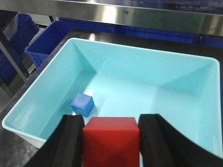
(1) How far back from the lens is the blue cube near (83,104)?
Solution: 0.366 m
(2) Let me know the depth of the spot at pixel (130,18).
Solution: 0.488 m
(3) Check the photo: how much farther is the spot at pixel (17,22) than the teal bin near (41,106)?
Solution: 1.041 m
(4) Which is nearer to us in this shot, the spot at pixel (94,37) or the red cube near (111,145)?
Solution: the red cube near (111,145)
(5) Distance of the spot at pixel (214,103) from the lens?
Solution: 0.291 m
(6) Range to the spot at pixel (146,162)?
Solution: 0.085 m
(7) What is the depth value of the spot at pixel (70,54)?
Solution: 0.409 m
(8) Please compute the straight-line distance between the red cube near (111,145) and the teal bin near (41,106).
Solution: 0.285 m
